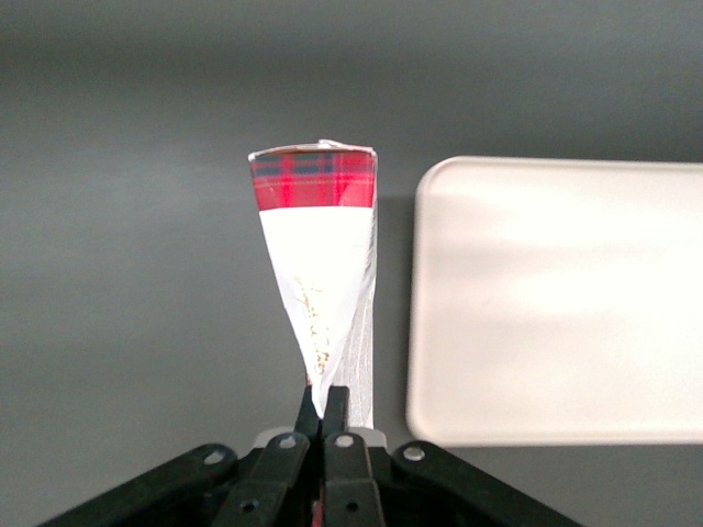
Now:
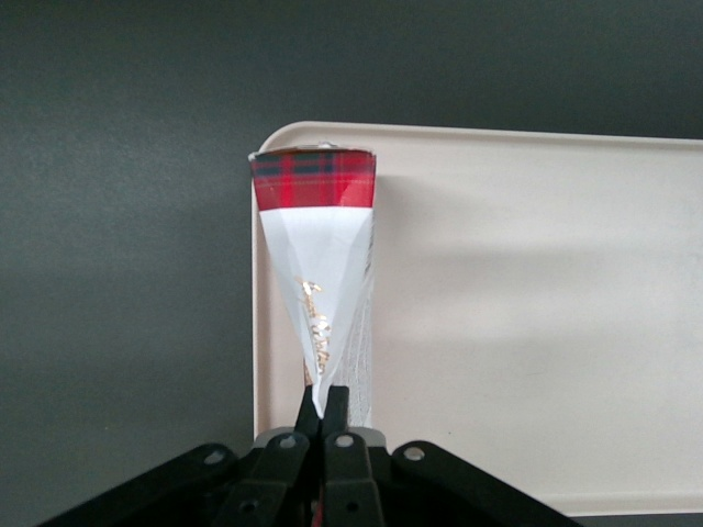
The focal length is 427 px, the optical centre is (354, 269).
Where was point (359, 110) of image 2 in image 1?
[496, 144]
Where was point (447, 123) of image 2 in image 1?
[557, 152]
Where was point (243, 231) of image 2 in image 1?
[412, 229]
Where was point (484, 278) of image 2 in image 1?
[580, 262]
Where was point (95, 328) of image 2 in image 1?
hidden
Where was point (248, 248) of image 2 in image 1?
[415, 241]
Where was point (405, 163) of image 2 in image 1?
[527, 181]
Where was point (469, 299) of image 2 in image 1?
[568, 277]
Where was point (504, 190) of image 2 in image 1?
[596, 199]
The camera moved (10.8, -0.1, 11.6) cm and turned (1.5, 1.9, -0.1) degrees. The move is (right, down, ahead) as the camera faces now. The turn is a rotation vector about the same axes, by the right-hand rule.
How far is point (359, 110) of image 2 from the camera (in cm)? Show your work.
Same point in image 1: (496, 144)
Lens distortion: small
Corrected for the turn = (496, 144) rotated by (-1.5, -1.9, 0.1) degrees = (480, 157)
Parallax in x = 480 − 359 = 121 px
Pixels from centre = 480 − 354 = 126 px
Depth = (focal length × move right − pixels from centre × move ahead) / parallax = (427 × 10.8 − 126 × 11.6) / 121 = (4611.6 − 1461.6) / 121 = 3150 / 121 = 26.0 cm
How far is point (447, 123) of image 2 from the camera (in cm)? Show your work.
Same point in image 1: (557, 152)
Lens distortion: small
Corrected for the turn = (557, 152) rotated by (-1.5, -1.9, 0.1) degrees = (539, 166)
Parallax in x = 539 − 447 = 92 px
Pixels from centre = 539 − 354 = 185 px
Depth = (focal length × move right − pixels from centre × move ahead) / parallax = (427 × 10.8 − 185 × 11.6) / 92 = (4611.6 − 2146) / 92 = 2465.6 / 92 = 26.8 cm
